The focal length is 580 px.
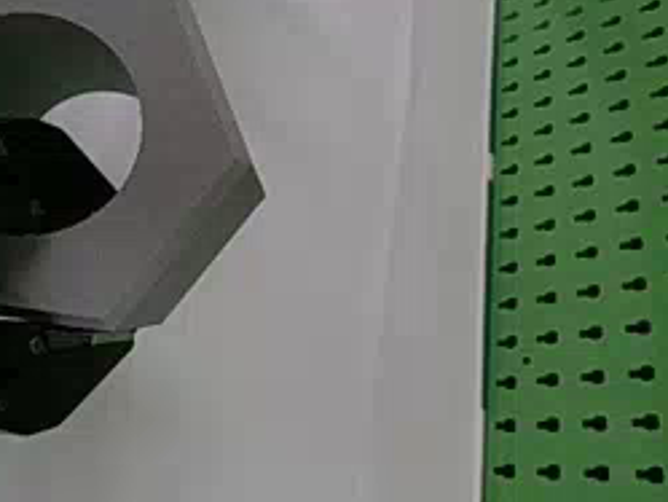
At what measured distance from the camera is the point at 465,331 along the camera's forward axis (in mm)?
666

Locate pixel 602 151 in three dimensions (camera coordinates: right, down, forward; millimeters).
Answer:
(334, -124, 708)

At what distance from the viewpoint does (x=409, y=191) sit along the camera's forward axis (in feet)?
2.062

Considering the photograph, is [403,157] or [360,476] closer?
[360,476]

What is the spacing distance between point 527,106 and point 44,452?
74.2 cm

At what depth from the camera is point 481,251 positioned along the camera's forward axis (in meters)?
0.741

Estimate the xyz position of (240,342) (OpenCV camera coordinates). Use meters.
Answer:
(-0.065, 0.064, 0.408)

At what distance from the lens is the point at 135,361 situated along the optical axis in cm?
34.6

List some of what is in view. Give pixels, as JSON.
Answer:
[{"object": "hex nut", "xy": [181, 124]}]

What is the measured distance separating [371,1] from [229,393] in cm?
46.7

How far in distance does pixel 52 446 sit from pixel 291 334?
7.42 inches

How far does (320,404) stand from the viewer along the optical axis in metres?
0.456

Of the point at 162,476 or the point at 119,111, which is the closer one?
the point at 162,476

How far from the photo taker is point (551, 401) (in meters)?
0.614

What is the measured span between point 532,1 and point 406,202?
0.505m

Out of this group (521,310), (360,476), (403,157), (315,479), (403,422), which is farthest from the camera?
(521,310)

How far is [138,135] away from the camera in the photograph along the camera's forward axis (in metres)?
0.381

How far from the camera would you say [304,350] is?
45.5 cm
